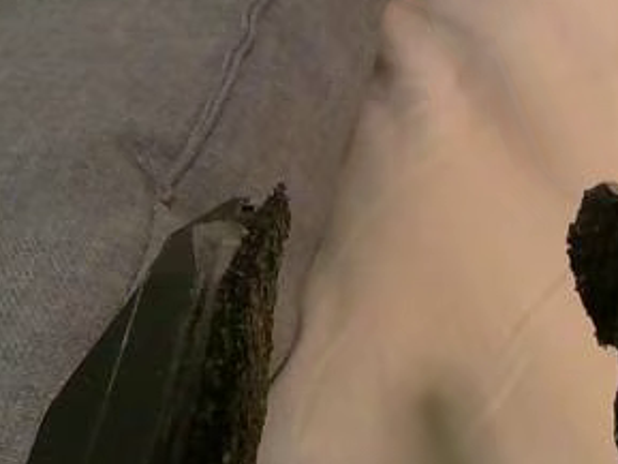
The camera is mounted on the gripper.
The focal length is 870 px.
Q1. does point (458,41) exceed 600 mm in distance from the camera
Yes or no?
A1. No

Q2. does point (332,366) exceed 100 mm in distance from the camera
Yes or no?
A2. Yes

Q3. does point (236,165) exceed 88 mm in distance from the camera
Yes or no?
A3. Yes

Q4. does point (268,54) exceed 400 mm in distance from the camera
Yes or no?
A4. No

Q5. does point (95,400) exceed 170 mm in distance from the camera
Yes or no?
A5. No

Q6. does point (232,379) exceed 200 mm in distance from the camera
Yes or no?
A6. No

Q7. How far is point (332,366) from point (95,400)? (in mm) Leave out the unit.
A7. 164

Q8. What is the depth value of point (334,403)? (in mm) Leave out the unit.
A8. 235

